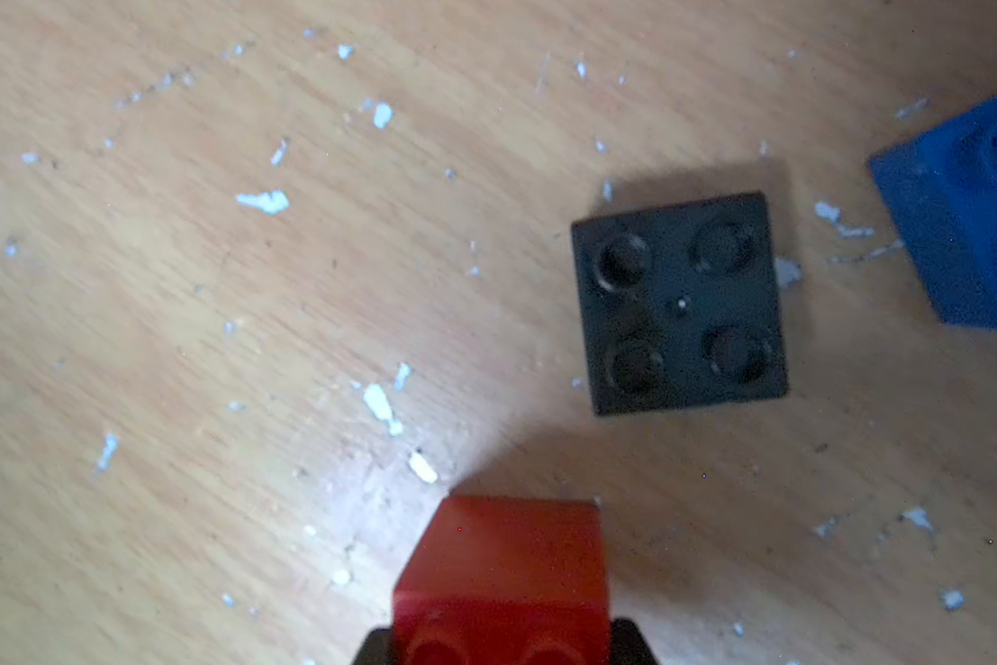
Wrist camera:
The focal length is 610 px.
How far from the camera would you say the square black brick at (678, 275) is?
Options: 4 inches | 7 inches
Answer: 4 inches
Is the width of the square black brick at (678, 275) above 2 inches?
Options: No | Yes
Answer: No
